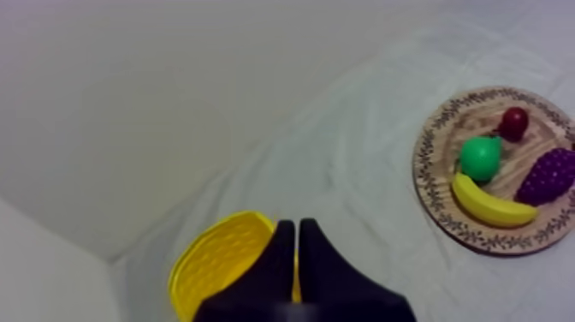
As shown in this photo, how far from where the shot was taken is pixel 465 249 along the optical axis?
427 millimetres

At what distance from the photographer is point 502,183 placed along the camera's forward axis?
450 millimetres

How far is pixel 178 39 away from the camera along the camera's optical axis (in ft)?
1.713

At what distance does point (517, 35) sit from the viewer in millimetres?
592

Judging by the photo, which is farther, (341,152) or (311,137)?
(311,137)

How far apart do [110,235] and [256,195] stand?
1.158 feet

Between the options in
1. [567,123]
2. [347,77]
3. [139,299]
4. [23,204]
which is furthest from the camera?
[347,77]

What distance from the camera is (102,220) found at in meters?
0.630

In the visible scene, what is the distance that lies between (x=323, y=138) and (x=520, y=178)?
1.266ft

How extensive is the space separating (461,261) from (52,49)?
2.359 ft

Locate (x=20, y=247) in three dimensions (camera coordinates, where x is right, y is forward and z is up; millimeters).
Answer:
(-496, 453, -155)

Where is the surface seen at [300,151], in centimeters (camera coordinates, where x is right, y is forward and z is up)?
(2.7, 66.4, 2.5)

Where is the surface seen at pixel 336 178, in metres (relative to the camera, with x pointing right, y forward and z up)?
(0.089, 0.594, -0.027)

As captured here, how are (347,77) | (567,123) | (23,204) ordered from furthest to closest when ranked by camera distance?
1. (347,77)
2. (23,204)
3. (567,123)

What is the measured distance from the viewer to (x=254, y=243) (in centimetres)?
54.5

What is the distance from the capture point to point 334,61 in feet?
2.299

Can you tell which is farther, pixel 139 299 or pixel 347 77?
pixel 347 77

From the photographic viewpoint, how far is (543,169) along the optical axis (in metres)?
0.385

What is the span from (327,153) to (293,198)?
109mm

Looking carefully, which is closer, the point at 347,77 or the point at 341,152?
the point at 341,152

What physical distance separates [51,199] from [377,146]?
0.654 meters

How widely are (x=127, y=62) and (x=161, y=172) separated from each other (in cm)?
24.1

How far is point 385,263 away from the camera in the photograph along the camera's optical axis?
470mm
